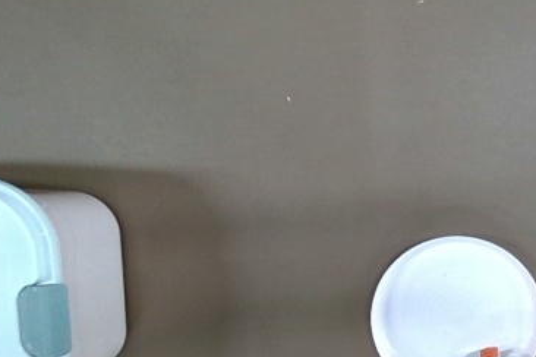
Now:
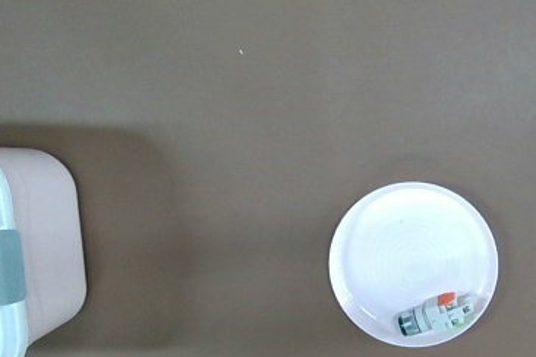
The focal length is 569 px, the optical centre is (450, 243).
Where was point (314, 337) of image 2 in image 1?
out of view
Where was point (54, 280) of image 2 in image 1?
[97, 327]
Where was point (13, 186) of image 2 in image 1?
[62, 237]
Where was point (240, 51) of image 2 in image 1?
[288, 98]
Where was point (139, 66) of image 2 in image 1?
[187, 111]
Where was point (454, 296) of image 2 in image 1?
[498, 351]
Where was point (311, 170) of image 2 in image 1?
[355, 219]
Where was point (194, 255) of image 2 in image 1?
[234, 300]
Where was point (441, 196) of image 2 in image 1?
[486, 250]
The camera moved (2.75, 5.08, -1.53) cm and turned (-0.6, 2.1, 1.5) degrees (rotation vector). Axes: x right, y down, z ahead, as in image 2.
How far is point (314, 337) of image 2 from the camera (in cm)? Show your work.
Same point in image 1: out of view, so can't triangulate
Depth by eye: about 65.3 cm
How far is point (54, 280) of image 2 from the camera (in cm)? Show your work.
Same point in image 1: (97, 327)
Lens distortion: small
With the camera's turn undone = (97, 327) rotated by (0.6, -2.1, -1.5) degrees = (70, 333)
Disparity in y = 333 - 280 = 53 px
Pixels from centre = 333 - 243 = 90 px
Depth = (focal length * move down - pixels from centre * move ahead) / disparity = (569 * 5.08 - 90 * (-1.53)) / 53 = (2890.52 - (-137.7)) / 53 = 3028.22 / 53 = 57.1 cm
